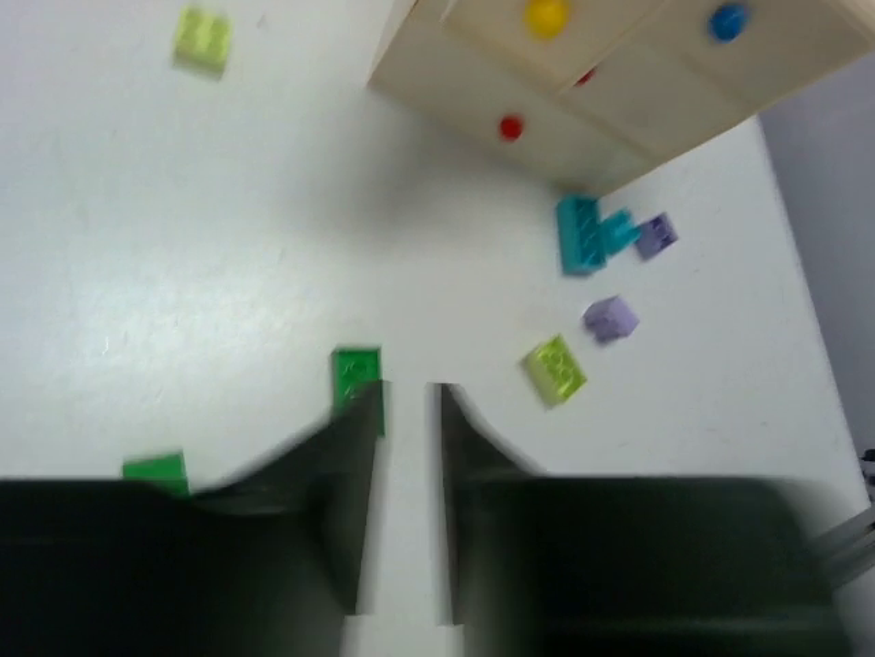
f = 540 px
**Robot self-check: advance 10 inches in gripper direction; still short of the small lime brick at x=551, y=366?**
No.

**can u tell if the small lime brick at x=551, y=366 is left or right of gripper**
Right.

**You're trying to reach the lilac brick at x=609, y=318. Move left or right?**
Right.

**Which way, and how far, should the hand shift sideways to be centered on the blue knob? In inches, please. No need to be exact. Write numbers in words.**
Right: seven inches.

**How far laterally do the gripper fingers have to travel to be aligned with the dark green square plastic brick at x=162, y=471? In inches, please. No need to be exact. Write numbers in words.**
Left: six inches.

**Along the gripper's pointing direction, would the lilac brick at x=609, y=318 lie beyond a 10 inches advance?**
No.

